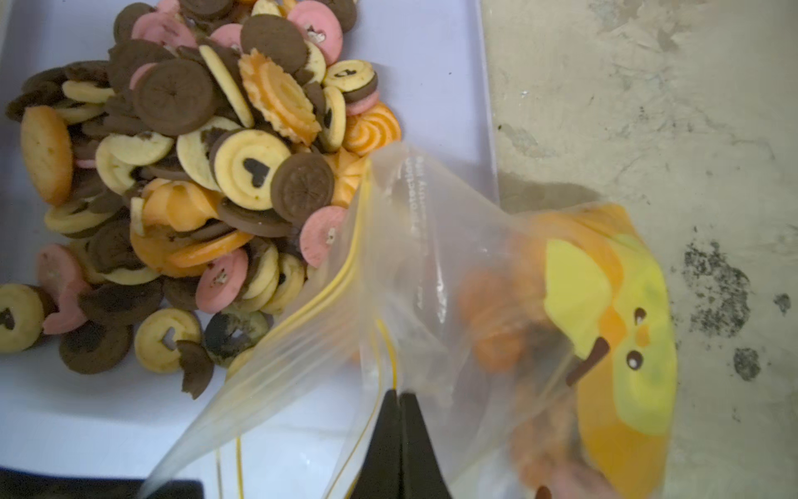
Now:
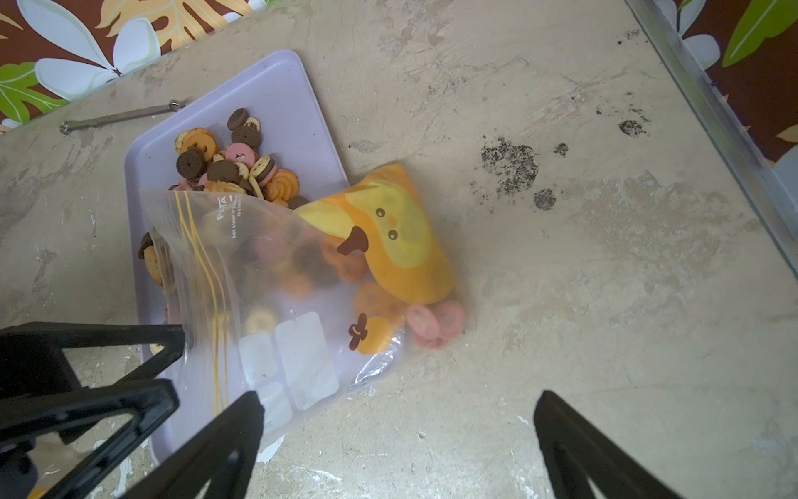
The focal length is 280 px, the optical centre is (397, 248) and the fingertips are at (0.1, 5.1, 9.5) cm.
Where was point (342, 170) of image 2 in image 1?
[492, 163]
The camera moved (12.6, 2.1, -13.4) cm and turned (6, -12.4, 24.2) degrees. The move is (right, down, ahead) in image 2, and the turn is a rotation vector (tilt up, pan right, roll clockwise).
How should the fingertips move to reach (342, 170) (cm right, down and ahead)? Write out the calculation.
In image 1: (492, 163)
Lens distortion: small
Corrected for the turn = (492, 163) rotated by (-6, 12.4, -24.2) degrees = (518, 142)
Parallax in x = 518 - 342 = 176 px
Pixels from centre = 518 - 397 = 121 px
Depth = (focal length * move right - pixels from centre * move ahead) / parallax = (280 * 12.6 - 121 * (-13.4)) / 176 = (3528 - (-1621.4)) / 176 = 5149.4 / 176 = 29.3 cm
Right of the camera ~ -5.7 cm
Down from the camera ~ -7.6 cm
Offset = (right, down, depth) - fingertips = (-5.7, -7.6, 29.3) - (0.1, 5.1, 9.5) = (-5.8, -12.7, 19.8) cm
Between the fingers? no
